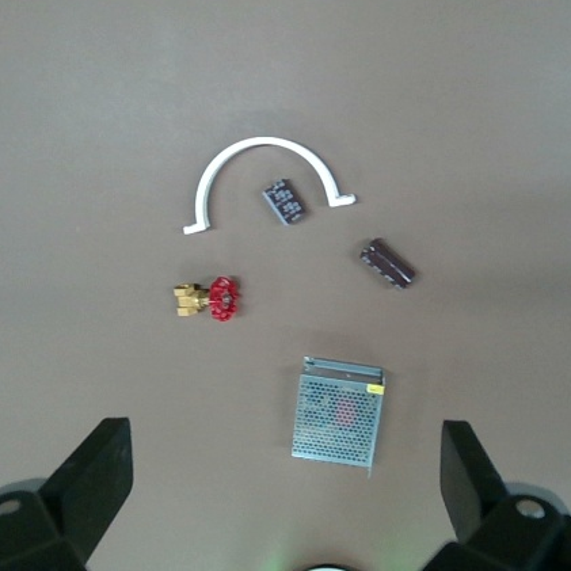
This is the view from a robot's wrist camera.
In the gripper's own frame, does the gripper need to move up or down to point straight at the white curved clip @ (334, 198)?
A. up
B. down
A
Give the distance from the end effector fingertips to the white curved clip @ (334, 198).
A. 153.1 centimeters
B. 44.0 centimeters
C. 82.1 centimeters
B
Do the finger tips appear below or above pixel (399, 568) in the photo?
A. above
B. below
A
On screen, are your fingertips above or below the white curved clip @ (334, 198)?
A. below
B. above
A
